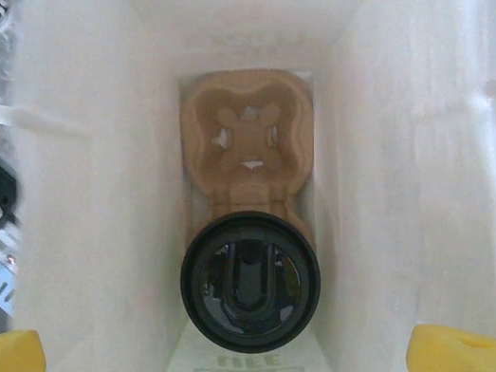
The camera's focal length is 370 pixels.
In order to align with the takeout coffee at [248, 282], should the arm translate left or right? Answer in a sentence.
To center on the takeout coffee at [248, 282], the arm must translate right.
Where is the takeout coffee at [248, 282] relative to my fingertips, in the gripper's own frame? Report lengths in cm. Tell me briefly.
You'd move 1.5 centimeters right, 6.4 centimeters down and 11.1 centimeters forward.
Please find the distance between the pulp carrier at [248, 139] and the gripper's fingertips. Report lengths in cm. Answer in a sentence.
The distance from the fingertips to the pulp carrier at [248, 139] is 26.1 centimeters.
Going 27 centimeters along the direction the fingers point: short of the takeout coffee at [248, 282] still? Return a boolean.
false
